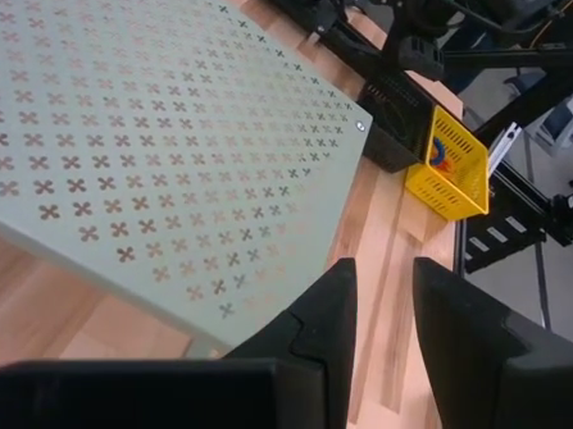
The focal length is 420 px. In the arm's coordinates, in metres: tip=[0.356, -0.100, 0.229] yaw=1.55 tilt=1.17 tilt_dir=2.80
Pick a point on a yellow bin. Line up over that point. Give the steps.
Yellow bin: pixel (454, 190)
Going straight down, the gripper lands at: (230, 376)
Offset right in the image: about 0.275 m
Offset up in the image: about 0.305 m
Image right, in the arm's axes = (cos(yaw), sin(yaw)) = (cos(1.55), sin(1.55)) = (0.021, 1.000)
Image up, in the arm's axes = (-sin(yaw), cos(yaw)) = (-1.000, 0.021)
Move = offset right * image right + offset up * image up = 0.275 * (0.021, 1.000) + 0.305 * (-1.000, 0.021) = (-0.299, 0.281) m
New position = tip + move = (0.356, -0.100) + (-0.299, 0.281) = (0.057, 0.181) m
Length of the move = sqrt((-0.299)^2 + 0.281^2) = 0.410 m
Lined up before the move (within 0.02 m)? 0.410 >= 0.02, so no
